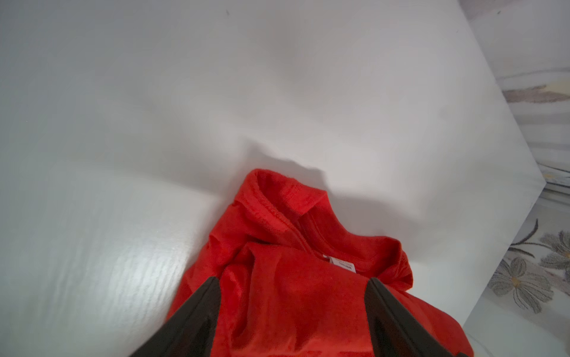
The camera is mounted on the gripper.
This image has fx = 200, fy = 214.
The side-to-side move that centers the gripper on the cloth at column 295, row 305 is 0.5 centimeters to the right.
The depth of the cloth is 11.5 centimeters.
